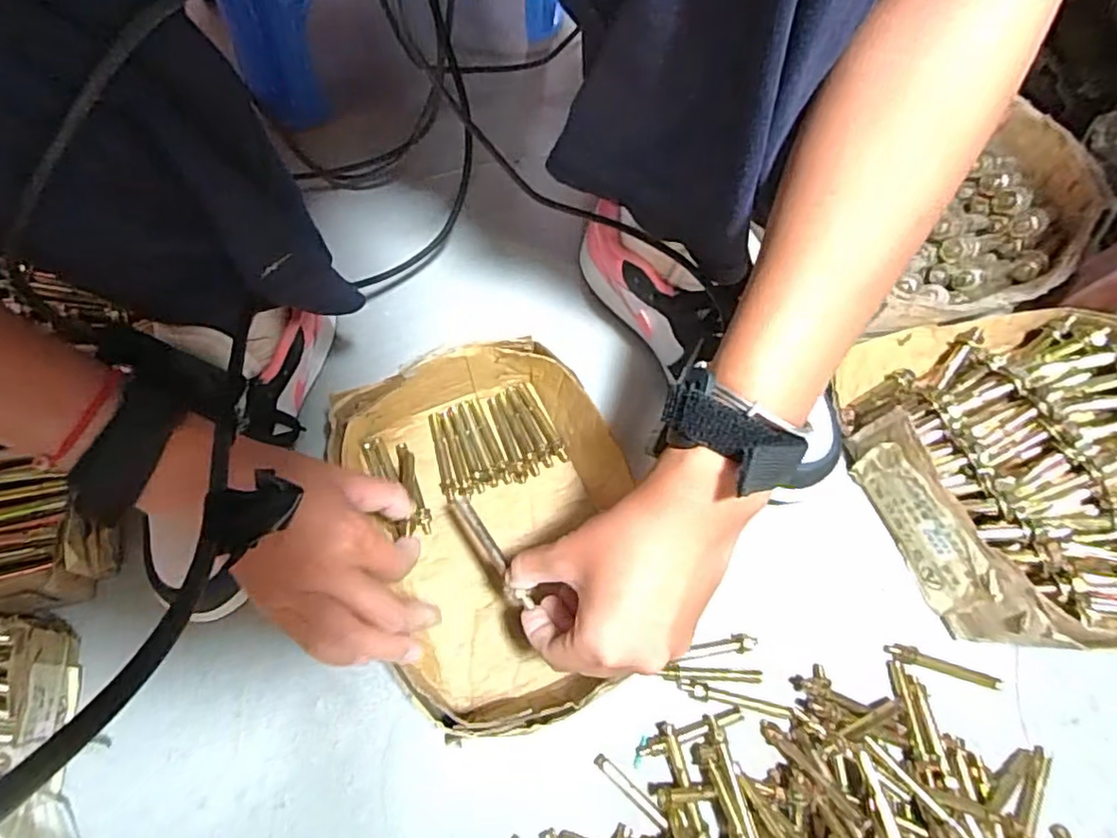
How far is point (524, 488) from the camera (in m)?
0.371
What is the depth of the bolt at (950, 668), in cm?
39.7
